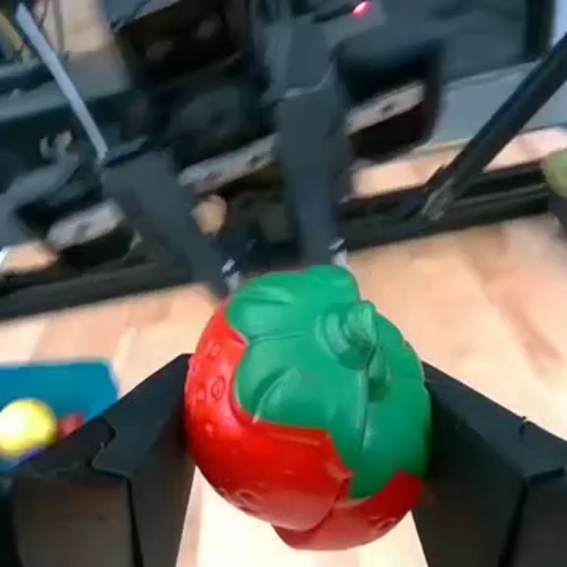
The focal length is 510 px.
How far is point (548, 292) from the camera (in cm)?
39.9
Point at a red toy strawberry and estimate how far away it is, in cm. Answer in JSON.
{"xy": [311, 402], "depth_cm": 7.2}
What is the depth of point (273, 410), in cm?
7.2
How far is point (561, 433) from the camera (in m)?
0.304
